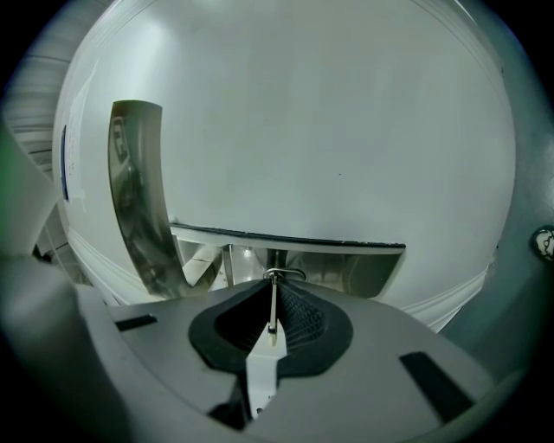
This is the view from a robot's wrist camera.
The estimated depth of the surface at column 235, row 230 from the camera is eleven centimetres.
The vector from the surface at column 242, row 183 to the surface at column 336, row 199 has a length of seven centimetres.
Between the surface at column 213, row 225 and the surface at column 333, row 178, the object deeper in the scene is the surface at column 213, row 225.
